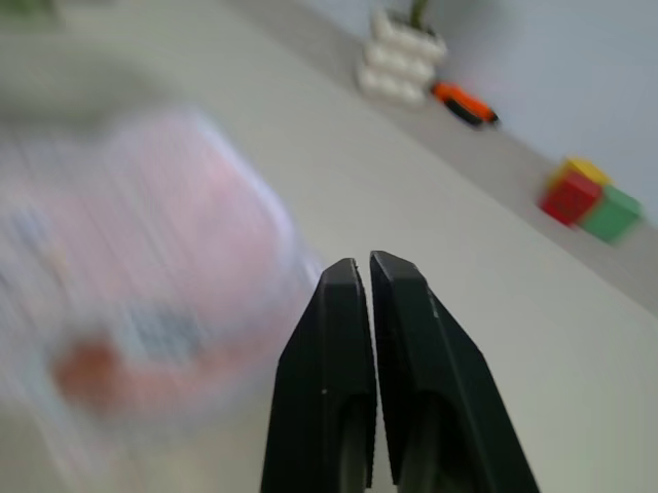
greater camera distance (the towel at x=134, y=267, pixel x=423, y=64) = pixel x=423, y=64
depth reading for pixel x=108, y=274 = 7 inches
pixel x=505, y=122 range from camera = 21 inches
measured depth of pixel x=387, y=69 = 19 inches
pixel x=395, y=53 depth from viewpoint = 18 inches
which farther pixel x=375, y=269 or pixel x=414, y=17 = pixel x=414, y=17
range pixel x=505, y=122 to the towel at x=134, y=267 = 20 inches
